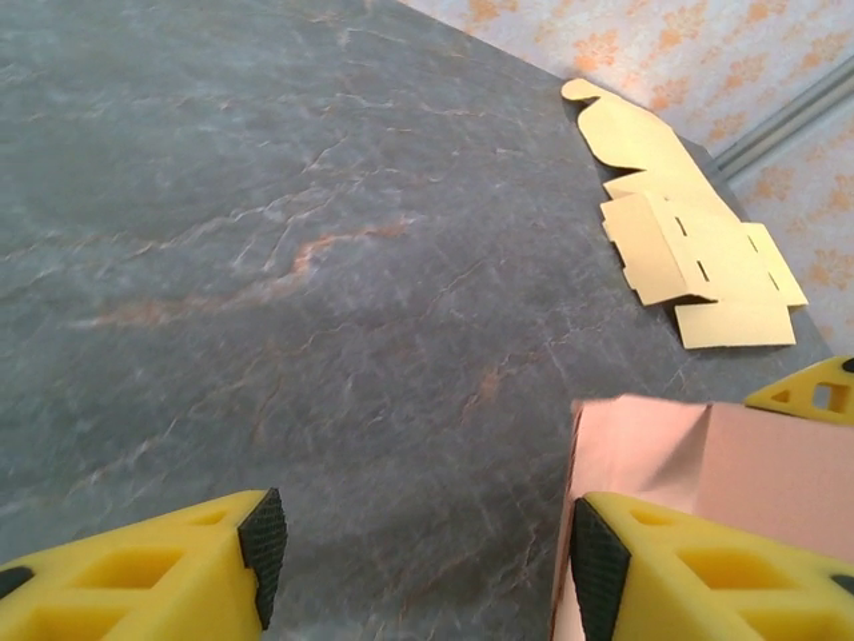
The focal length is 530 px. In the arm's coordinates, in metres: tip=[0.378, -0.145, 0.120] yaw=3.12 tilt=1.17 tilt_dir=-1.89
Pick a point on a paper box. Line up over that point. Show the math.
Paper box: at (769, 474)
Where the gripper would land: (238, 594)
Gap right in the image ≈ 0.098 m
Gap up in the image ≈ 0.021 m
Image right, in the arm's axes = (cos(yaw), sin(yaw)) = (cos(3.12), sin(3.12)) = (-1.000, 0.022)
Image up, in the arm's axes = (-sin(yaw), cos(yaw)) = (-0.022, -1.000)
Move = gap right · image right + gap up · image up = 0.098 · (-1.000, 0.022) + 0.021 · (-0.022, -1.000) = (-0.098, -0.019) m
Target = tip + move = (0.378, -0.145) + (-0.098, -0.019) = (0.280, -0.164) m
Length of the move = √((-0.098)² + (-0.019)²) = 0.100 m
Lined up before the move (within 0.02 m)? 0.100 ≥ 0.02, so no
